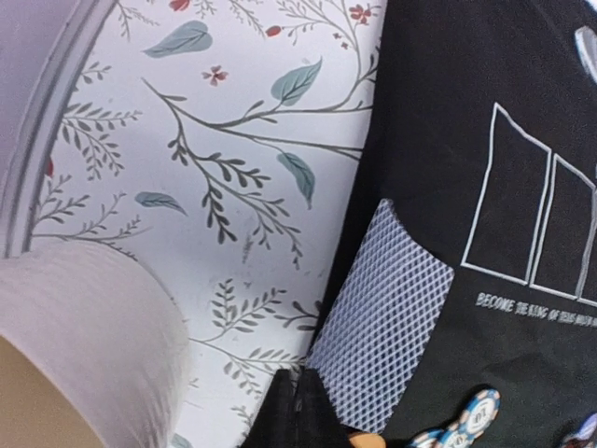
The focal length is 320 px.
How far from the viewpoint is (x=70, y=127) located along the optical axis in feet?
0.401

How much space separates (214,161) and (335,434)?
0.379 feet

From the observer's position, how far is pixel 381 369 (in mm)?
113

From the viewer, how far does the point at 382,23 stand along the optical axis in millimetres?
149

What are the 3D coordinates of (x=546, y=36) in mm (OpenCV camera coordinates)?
(205, -150, 173)

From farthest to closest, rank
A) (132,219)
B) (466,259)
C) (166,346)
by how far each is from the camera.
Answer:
(466,259), (132,219), (166,346)

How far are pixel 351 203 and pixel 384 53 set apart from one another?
0.081m

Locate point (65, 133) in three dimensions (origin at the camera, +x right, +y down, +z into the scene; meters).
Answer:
(-0.111, -0.042, 0.122)

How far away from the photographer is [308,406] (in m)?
0.069

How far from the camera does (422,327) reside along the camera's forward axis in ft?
0.392

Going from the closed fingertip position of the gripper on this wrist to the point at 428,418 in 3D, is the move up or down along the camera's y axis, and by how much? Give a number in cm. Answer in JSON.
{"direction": "down", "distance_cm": 6.9}

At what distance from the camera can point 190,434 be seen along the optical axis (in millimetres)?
135

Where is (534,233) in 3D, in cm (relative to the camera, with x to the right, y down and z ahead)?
(15.6, 0.9, 16.8)

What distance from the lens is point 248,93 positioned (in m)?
0.138

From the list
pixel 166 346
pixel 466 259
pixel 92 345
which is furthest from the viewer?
pixel 466 259

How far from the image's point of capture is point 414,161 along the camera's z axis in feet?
0.475

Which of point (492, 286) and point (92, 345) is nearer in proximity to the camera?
point (92, 345)

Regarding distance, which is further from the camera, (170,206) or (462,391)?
(462,391)

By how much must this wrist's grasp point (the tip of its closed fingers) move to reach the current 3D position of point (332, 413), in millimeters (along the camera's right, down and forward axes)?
(9, -5, -27)

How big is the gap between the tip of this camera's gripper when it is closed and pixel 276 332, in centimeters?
4.9

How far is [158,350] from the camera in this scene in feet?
0.319

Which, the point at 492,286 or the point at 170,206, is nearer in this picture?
the point at 170,206

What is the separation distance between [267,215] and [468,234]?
10.6cm

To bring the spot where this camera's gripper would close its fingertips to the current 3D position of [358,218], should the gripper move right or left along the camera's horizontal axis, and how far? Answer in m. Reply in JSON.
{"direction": "right", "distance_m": 0.029}

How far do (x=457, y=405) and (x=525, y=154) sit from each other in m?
0.166

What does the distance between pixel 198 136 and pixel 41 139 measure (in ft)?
0.275

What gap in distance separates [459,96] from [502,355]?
0.165 meters
